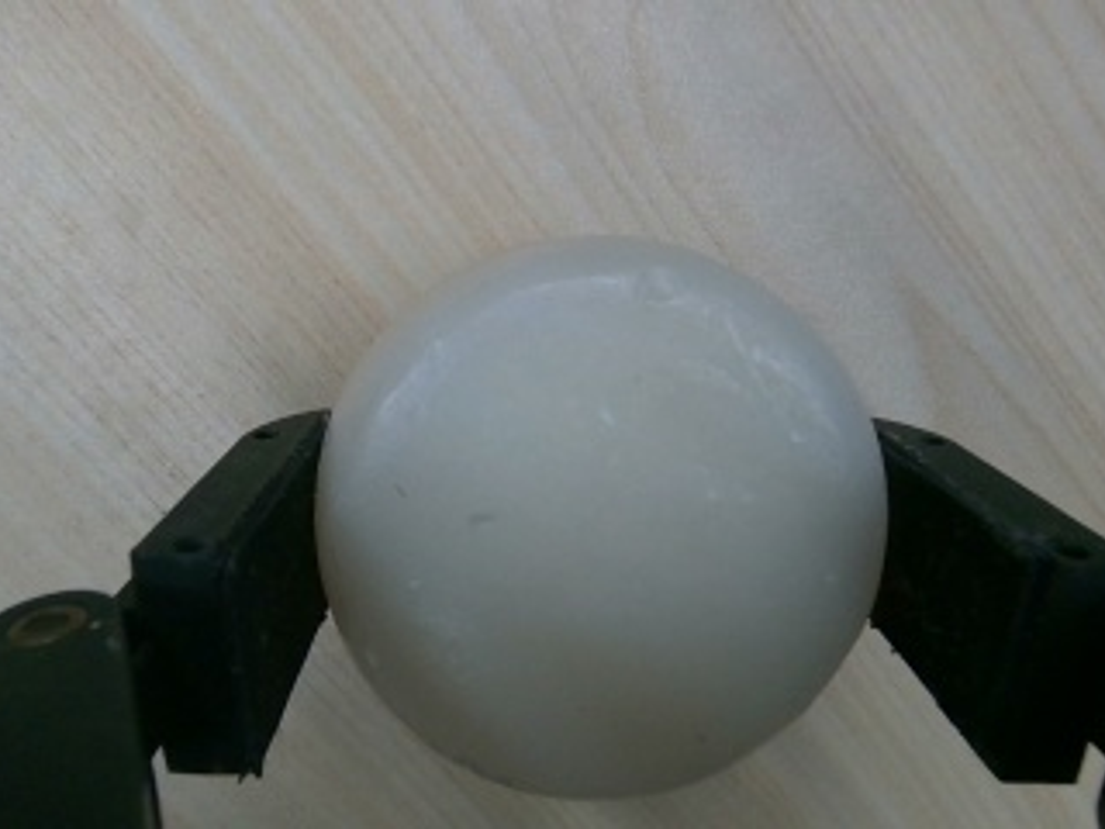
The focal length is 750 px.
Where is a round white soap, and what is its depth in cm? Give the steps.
Location: (606, 495)
Endpoints: (376, 691), (820, 345)
Apparent size = sqrt((820 - 376)^2 + (691 - 345)^2) = 563 px
Real size: about 6.1 cm
Distance from the camera = focal length * real size / apparent size = 750 * 6.1 / 563 = 8.1 cm
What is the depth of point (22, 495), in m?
0.117
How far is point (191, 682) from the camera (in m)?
0.067
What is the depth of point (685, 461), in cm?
7.5
